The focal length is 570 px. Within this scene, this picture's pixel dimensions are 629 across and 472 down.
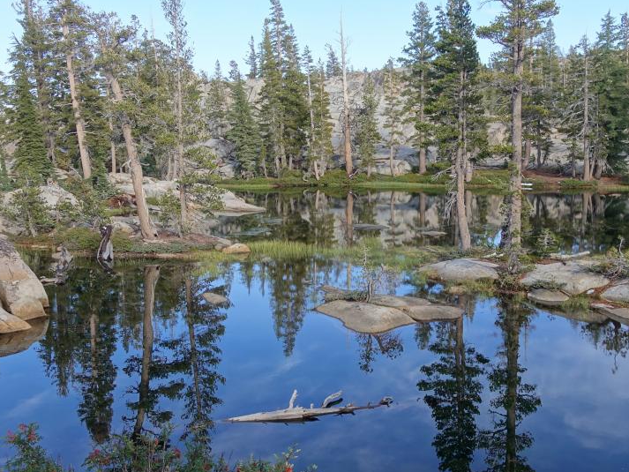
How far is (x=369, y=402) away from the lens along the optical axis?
46.9ft

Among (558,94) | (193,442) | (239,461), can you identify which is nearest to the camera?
(239,461)

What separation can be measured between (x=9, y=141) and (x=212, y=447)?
54.2 m

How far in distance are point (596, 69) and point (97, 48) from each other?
2218 inches

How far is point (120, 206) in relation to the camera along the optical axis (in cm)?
4429

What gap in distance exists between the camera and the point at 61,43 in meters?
45.9

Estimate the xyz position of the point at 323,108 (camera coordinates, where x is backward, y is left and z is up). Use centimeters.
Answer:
(-7428, -112, 1636)

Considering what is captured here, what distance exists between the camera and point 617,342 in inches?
735

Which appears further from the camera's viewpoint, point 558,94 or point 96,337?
point 558,94

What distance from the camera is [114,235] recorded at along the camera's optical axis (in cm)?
3487

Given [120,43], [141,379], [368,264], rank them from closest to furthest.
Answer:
[141,379] → [368,264] → [120,43]

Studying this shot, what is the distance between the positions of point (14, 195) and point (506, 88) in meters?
29.5

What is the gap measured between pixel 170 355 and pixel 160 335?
2049 mm

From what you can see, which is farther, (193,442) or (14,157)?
(14,157)

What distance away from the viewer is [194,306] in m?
22.8

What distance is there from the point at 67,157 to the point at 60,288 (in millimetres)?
33637

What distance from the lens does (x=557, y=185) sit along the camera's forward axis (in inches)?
2550

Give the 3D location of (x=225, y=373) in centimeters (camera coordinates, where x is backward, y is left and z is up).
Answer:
(-1622, 257, -397)

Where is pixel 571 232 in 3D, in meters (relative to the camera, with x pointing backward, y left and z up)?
(-37.71, -16.88, 0.20)

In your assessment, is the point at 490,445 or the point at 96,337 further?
the point at 96,337

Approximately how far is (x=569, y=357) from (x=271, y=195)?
4993cm

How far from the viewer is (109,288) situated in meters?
25.3

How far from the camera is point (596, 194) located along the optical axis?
59.4 meters
